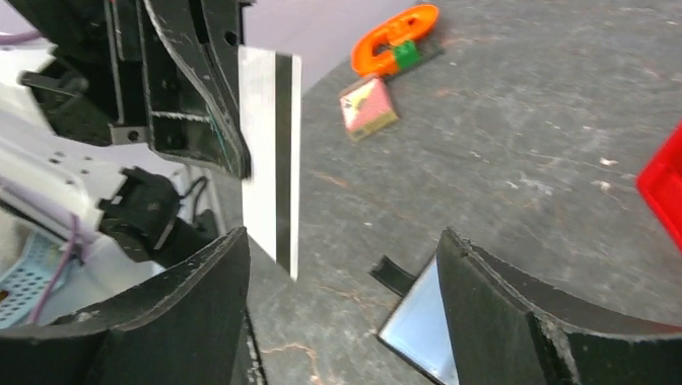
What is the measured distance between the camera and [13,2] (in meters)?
0.266

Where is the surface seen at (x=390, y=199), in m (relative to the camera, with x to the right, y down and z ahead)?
(0.053, 0.007, 0.469)

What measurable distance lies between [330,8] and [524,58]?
1.321 feet

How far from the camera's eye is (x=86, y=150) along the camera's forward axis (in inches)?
19.01

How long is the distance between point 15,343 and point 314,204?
0.494 meters

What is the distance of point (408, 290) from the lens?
14.85 inches

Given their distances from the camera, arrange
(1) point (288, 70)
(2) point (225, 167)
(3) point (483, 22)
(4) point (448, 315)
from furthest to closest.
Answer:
(3) point (483, 22) > (2) point (225, 167) > (1) point (288, 70) > (4) point (448, 315)

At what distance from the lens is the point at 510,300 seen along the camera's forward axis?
8.4 cm

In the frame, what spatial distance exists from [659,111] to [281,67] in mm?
352

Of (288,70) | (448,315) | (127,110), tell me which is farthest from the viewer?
(127,110)

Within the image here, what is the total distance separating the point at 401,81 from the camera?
1.998 ft

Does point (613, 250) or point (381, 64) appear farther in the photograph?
point (381, 64)

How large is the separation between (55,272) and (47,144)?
0.417 metres

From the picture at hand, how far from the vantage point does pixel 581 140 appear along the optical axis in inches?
15.08

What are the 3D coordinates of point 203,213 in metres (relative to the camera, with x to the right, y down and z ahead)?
(-0.205, 0.031, 0.661)

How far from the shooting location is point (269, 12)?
2.445 ft

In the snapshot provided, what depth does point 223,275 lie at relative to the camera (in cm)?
11.0

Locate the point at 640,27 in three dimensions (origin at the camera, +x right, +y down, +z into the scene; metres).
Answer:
(0.300, -0.165, 0.427)

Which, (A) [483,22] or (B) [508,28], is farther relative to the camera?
(A) [483,22]

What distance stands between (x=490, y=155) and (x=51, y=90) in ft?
1.245

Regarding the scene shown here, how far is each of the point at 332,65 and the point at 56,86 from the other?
0.526m

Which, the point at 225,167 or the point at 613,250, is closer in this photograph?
the point at 225,167

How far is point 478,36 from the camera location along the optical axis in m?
0.576
